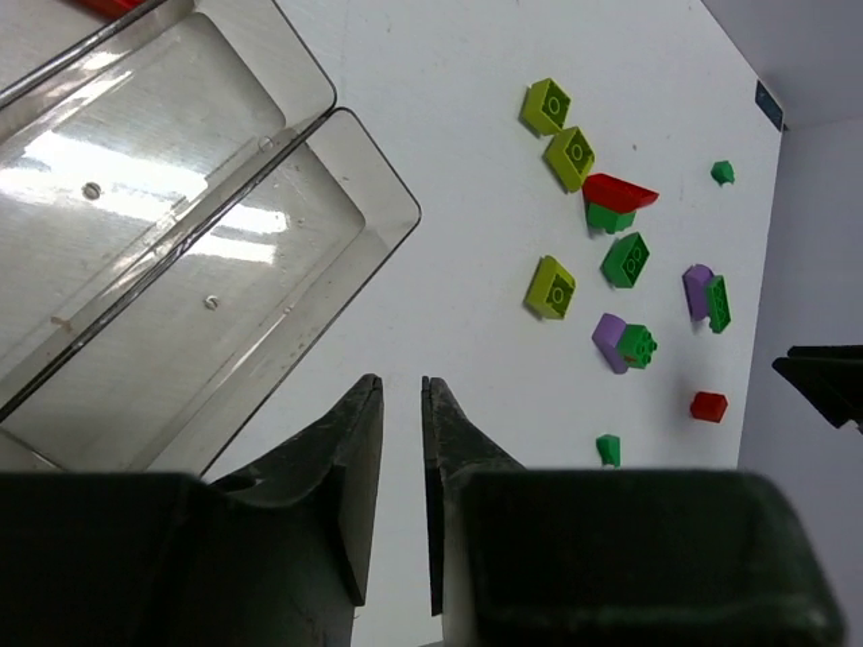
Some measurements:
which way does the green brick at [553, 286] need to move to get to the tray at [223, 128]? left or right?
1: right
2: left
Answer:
2
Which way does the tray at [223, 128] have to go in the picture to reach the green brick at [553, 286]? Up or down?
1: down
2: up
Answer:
1
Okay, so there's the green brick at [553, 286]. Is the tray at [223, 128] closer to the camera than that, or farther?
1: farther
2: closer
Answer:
2
